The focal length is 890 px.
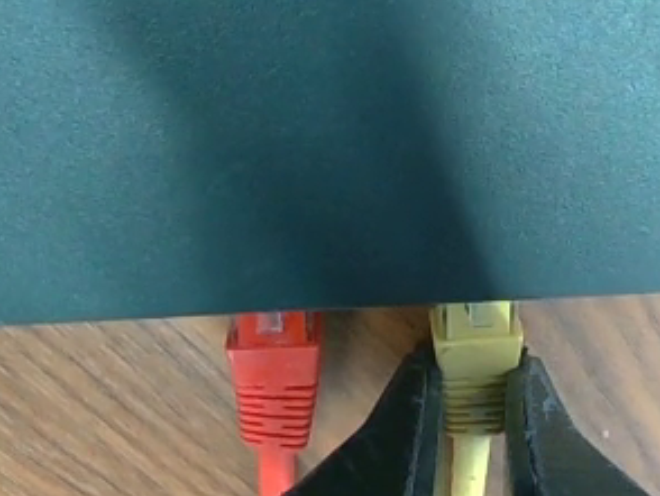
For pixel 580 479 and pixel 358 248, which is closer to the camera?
pixel 580 479

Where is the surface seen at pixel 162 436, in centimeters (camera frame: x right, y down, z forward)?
(-2.8, 3.3, 16.0)

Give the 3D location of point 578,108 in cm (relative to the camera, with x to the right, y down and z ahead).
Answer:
(2.8, -1.6, 9.7)

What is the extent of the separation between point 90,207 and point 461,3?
0.048 metres

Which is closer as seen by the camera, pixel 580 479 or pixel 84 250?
pixel 580 479

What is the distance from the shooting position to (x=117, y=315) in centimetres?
11.5

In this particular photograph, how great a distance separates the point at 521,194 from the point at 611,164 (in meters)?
0.011

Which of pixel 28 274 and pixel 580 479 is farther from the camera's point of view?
pixel 28 274

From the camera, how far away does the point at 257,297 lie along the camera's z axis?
0.369 ft

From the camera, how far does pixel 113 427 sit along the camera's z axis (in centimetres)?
15.9

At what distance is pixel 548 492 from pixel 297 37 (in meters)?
0.053

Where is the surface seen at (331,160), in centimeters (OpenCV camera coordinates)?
(0.0, -1.0, 10.1)

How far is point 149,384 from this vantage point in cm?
15.4

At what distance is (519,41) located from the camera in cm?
9.3

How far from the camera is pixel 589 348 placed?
0.149 metres

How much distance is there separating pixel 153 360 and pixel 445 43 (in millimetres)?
81

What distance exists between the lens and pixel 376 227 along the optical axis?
0.349ft

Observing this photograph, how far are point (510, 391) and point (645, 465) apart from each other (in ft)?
0.196

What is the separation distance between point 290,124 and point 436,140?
1.6 centimetres

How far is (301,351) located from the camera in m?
0.133

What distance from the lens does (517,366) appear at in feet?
0.425
